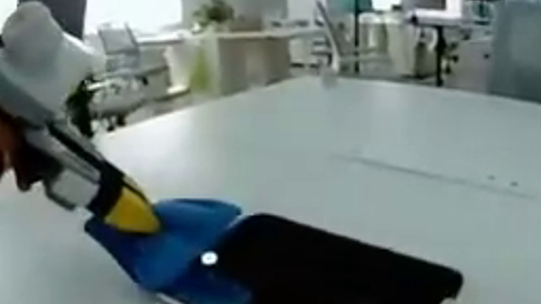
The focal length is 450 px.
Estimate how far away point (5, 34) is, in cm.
26.5
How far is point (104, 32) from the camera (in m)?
4.159
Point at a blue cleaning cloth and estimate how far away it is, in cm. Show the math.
Location: (161, 260)
Edge pixels: (160, 201), (170, 293)
Span in pixels = sqrt((170 - 160)^2 + (293 - 201)^2) = 93 px
Physical span ≈ 7.7 cm
Depth = focal length * physical span / span in pixels = 450 * 7.7 / 93 = 37.3 cm
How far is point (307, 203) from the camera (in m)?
0.496
